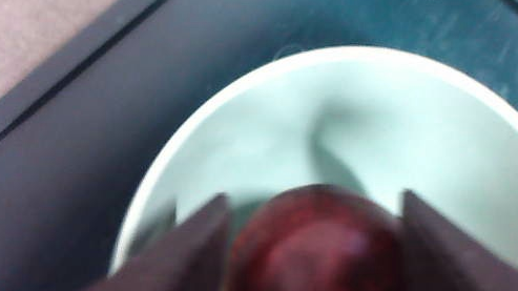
> If the end effector wanted to touch the plum seen at (318, 268), how should it shift along each of its own axes?
left: 0.000 meters; down: 0.000 meters; back: 0.023 meters
> to point at the mint-green bowl seen at (444, 132) how must the gripper move in left right and up down
right: 0.037 meters; up: 0.010 meters
> What's the approach-axis offset to the mint-green bowl seen at (444, 132) from the fingertips?
0.023 meters
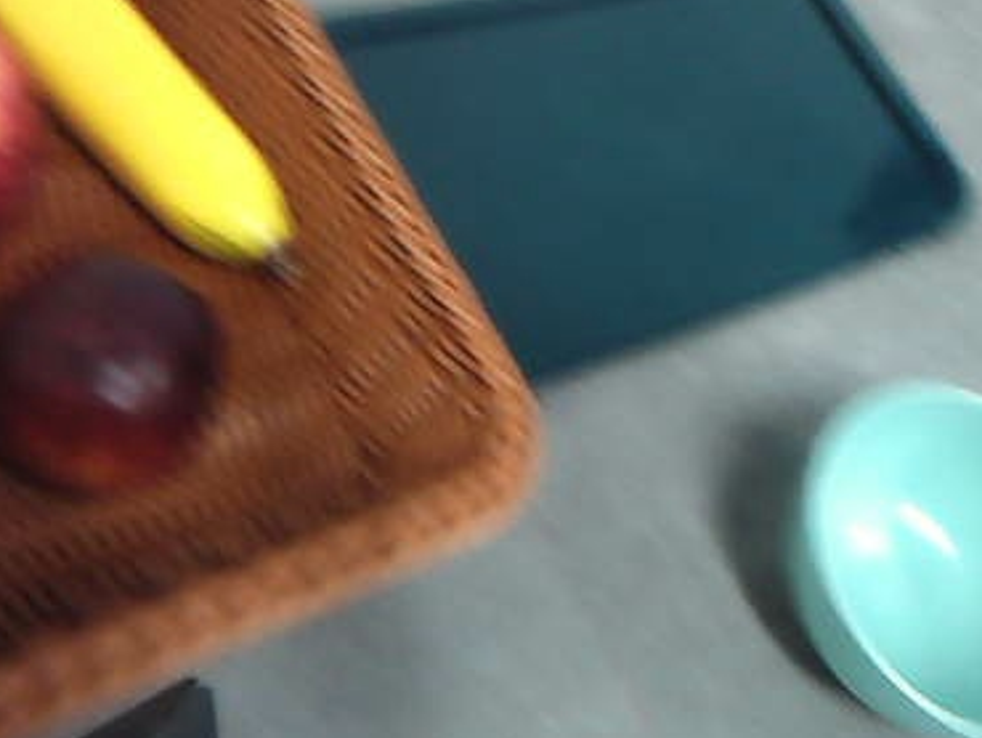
> If the end effector wanted to touch the banana seen at (54, 1), how should it shift along each of its own axes?
left: 0.173 meters; up: 0.061 meters; forward: 0.268 meters
> What's the approach-axis offset to the plum seen at (102, 375) from the fingertips?
0.177 meters
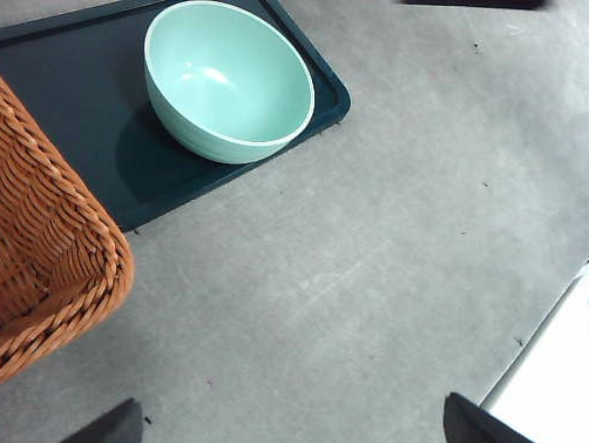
> What's the approach-axis offset to the basket seen at (18, 270) from the fingertips?
0.182 meters
